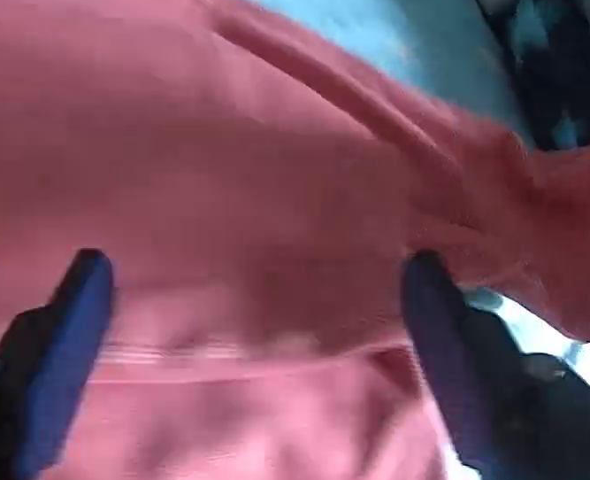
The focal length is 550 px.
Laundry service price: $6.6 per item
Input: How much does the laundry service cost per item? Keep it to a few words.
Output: $6.6 per item
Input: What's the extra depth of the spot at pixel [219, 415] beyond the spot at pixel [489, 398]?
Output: 8 centimeters
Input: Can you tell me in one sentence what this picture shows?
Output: A close-up of a reddish-pink piece of clothing with stitched seams, lying on a light blue surface between two dark gripper fingers.
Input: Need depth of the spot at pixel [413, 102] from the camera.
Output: 24 centimeters
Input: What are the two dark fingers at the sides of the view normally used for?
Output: Gripping and picking things up
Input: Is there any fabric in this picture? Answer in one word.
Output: Yes
